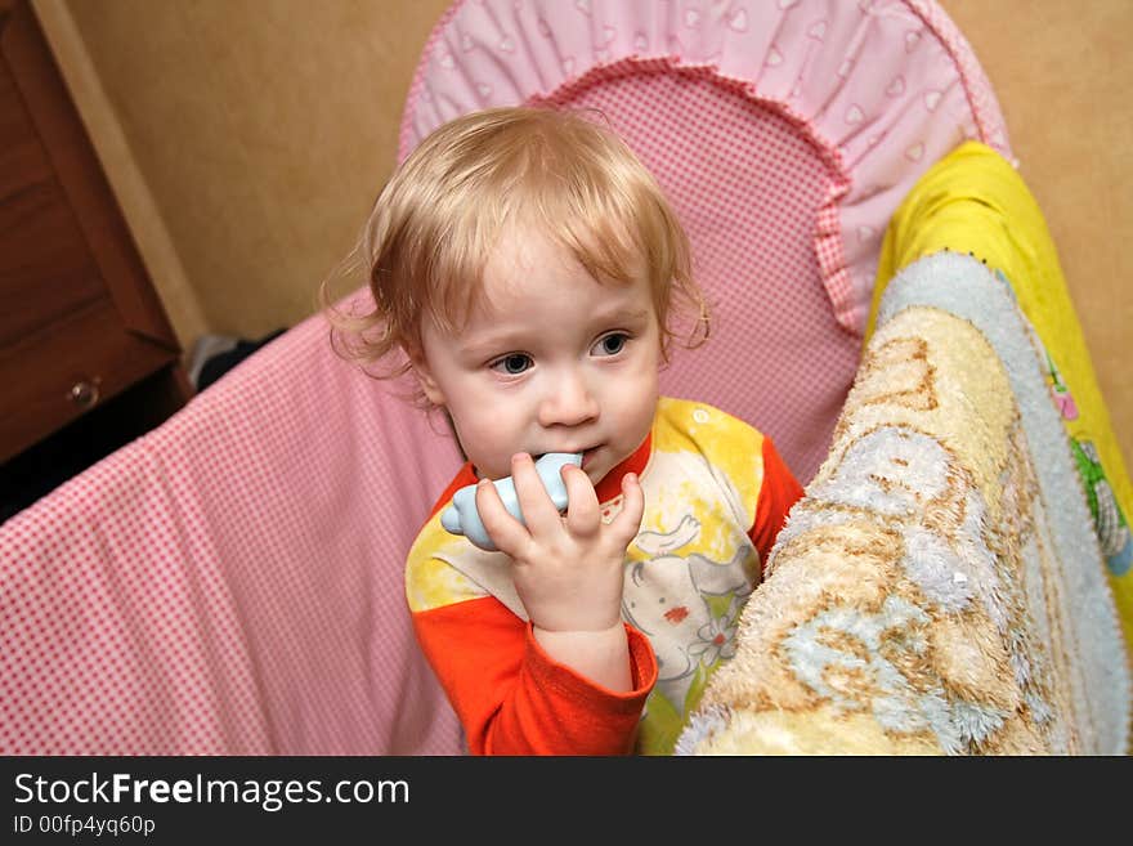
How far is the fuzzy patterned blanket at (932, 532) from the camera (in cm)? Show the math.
Endpoints: (932, 254), (929, 753)
Physical size ≈ 27.4 cm
Apparent size = √((932 − 929)² + (753 − 254)²) = 499 px
Focal length ≈ 990 px
Distance = focal length × physical size ÷ apparent size = 990 × 27.4 ÷ 499 = 54.4 cm
